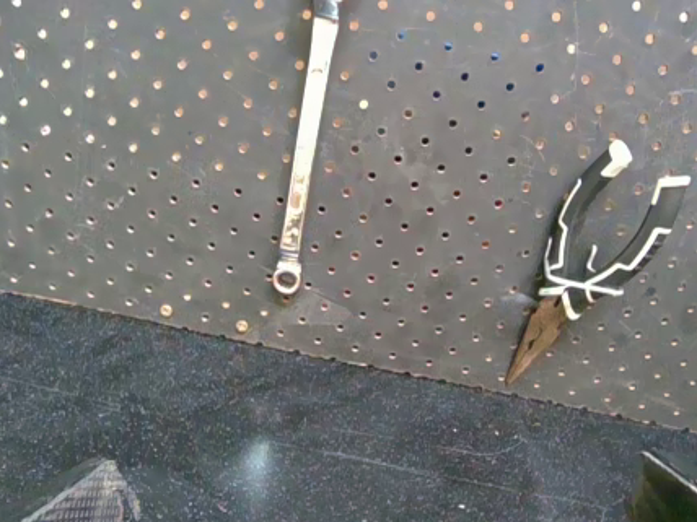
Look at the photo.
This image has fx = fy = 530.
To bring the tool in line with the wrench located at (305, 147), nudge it left.
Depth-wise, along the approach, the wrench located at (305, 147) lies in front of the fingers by 24 cm.
